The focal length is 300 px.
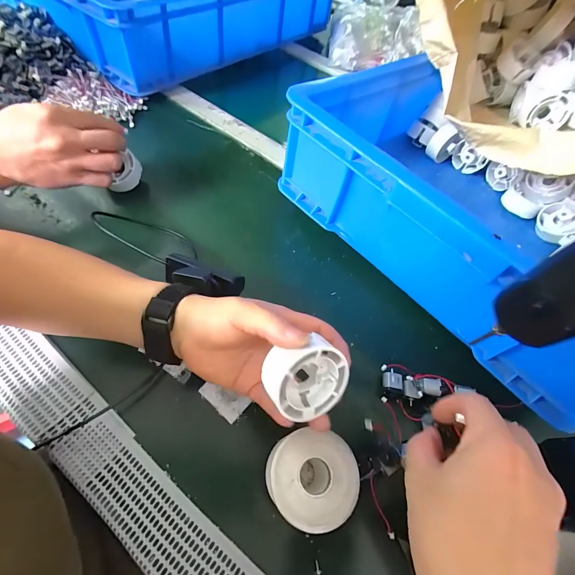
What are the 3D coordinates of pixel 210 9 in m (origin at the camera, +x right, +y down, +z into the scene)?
(-0.128, -0.459, 0.501)

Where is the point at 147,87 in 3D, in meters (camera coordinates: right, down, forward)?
(-0.232, -0.331, 0.502)

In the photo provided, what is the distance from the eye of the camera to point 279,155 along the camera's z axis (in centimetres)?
47.4

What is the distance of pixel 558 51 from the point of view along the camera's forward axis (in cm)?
42.6

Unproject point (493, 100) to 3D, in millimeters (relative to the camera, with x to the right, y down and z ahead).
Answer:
(320, -291, 471)

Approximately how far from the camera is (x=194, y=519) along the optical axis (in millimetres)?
248

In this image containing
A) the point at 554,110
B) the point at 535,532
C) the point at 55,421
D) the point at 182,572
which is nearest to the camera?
the point at 535,532

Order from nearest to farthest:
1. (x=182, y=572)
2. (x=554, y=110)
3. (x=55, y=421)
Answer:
(x=182, y=572)
(x=55, y=421)
(x=554, y=110)

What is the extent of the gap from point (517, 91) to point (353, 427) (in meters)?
0.535

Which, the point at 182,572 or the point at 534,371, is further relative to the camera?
the point at 534,371

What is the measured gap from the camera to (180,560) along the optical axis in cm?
23.3

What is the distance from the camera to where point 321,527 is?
203 millimetres

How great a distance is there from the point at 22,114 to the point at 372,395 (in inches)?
17.50

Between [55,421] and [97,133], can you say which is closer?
[55,421]

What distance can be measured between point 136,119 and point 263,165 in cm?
23.4

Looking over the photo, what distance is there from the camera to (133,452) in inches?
10.44

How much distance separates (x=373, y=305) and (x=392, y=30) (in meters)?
0.713

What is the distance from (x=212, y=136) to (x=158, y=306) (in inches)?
14.37

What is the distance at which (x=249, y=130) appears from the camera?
49.7cm

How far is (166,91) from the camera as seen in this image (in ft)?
1.713

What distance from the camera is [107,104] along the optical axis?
1.526 ft

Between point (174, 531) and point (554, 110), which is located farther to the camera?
point (554, 110)

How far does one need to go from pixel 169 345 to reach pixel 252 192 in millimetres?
271
